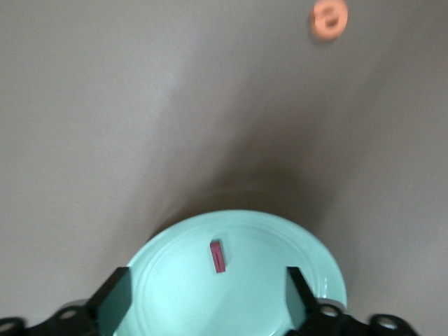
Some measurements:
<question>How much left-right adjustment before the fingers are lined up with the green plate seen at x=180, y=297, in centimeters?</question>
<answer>Left 3.0 cm</answer>
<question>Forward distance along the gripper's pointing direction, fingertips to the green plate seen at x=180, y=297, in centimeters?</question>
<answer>7.2 cm</answer>
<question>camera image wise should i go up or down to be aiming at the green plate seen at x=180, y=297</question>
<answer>Down</answer>
